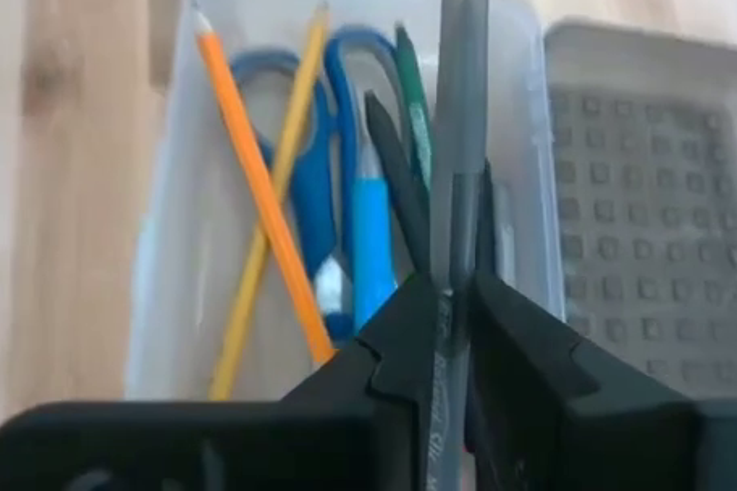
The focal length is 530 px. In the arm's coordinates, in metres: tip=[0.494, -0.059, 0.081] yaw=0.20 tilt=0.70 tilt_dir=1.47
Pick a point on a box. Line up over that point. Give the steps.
Box: at (189, 152)
Where the gripper would land: (368, 325)
Offset right in the image ≈ -0.069 m
Offset up in the image ≈ 0.062 m
Image right, in the arm's axes = (cos(yaw), sin(yaw)) = (cos(0.20), sin(0.20)) = (0.980, 0.199)
Image up, in the arm's axes = (-sin(yaw), cos(yaw)) = (-0.199, 0.980)
Move = offset right × image right + offset up × image up = -0.069 × (0.980, 0.199) + 0.062 × (-0.199, 0.980) = (-0.080, 0.047) m
New position = tip + move = (0.494, -0.059) + (-0.080, 0.047) = (0.414, -0.012) m
Length of the move = √((-0.080)² + 0.047²) = 0.093 m
Lined up before the move (within 0.02 m)? 0.093 ≥ 0.02, so no
